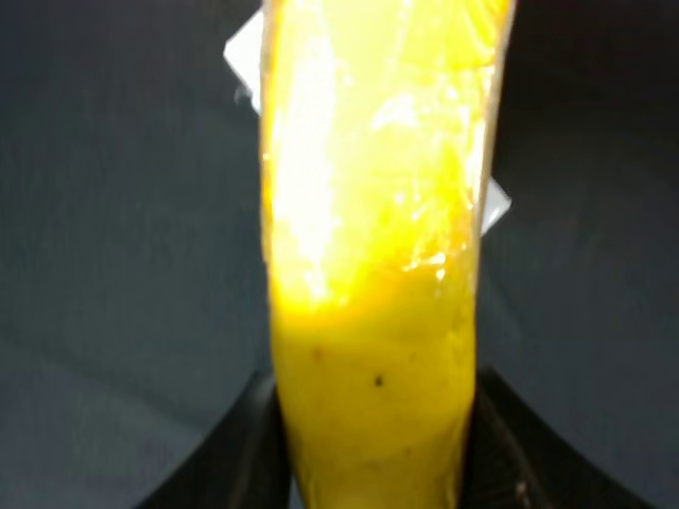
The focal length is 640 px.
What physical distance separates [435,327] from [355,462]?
0.87 inches

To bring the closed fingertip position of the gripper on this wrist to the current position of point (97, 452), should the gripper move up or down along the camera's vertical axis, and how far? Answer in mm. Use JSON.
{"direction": "down", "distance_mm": 57}

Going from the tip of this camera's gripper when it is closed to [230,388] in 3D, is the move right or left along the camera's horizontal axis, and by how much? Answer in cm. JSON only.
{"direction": "left", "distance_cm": 5.5}

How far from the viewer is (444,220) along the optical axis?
3.35 inches

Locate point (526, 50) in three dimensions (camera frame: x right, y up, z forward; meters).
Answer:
(0.079, 0.091, 0.284)

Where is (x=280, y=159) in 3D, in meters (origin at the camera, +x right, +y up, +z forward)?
(-0.009, 0.014, 0.088)

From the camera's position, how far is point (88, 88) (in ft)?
0.90

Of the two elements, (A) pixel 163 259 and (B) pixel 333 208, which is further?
(A) pixel 163 259

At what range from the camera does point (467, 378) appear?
9.3cm

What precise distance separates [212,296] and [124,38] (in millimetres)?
115

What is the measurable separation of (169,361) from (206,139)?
0.10 metres

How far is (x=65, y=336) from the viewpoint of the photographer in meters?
0.28

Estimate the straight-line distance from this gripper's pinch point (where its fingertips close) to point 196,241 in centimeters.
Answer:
17.8

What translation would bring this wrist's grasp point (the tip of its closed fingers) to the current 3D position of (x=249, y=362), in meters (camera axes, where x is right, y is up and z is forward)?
(-0.047, -0.017, 0.167)

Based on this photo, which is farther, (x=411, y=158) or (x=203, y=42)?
(x=203, y=42)

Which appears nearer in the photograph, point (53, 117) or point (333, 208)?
point (333, 208)

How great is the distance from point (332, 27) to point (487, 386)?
0.181 ft

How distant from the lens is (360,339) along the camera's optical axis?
8.5 centimetres

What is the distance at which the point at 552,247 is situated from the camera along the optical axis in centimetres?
29.4

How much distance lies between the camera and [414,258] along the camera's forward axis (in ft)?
0.28

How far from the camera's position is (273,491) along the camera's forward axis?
89 mm

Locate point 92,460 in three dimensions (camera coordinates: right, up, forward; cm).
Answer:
(-11.3, -9.1, 29.1)

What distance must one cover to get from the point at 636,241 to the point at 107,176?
0.24 m

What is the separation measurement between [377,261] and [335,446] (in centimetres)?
2.9

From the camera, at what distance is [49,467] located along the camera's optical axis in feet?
0.95
